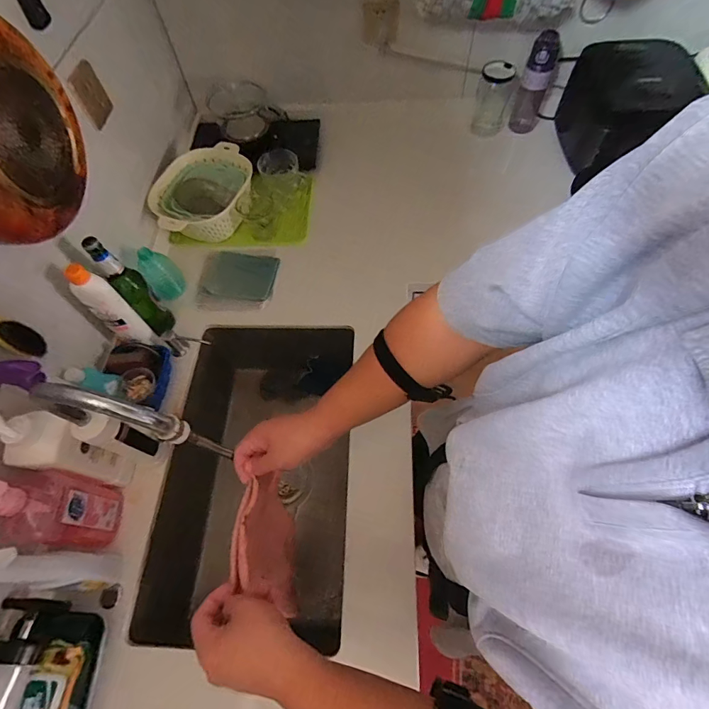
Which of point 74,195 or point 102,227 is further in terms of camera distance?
point 102,227

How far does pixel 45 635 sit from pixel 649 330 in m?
0.832

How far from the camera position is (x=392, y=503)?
0.924 meters

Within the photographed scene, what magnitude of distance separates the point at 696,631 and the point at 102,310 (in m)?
0.851

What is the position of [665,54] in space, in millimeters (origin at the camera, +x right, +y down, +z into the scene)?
(792, -765, 1007)

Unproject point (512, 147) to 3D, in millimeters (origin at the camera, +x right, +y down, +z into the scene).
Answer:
(510, -670, 1278)

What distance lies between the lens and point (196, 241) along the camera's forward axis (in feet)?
3.353

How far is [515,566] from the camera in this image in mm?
308

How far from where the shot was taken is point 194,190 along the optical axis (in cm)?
100.7

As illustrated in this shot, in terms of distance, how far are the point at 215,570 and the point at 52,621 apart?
1.008ft

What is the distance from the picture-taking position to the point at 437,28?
39.48 inches

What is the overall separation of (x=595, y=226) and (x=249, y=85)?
1145 millimetres

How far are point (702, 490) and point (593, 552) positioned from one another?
0.106 m

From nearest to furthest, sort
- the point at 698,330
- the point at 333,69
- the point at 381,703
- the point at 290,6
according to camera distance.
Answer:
the point at 698,330 → the point at 381,703 → the point at 290,6 → the point at 333,69

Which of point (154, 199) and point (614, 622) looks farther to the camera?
point (154, 199)

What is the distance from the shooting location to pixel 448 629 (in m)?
0.485

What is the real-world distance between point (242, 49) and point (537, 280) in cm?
136.9

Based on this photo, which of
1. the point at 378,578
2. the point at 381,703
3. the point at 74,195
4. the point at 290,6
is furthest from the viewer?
the point at 290,6

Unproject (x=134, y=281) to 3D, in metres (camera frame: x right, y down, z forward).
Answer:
(-0.430, -0.142, 0.773)

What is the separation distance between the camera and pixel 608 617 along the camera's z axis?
0.229 m

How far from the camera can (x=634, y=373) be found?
0.224m

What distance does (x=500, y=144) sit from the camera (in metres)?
1.264

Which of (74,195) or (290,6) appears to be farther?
(290,6)
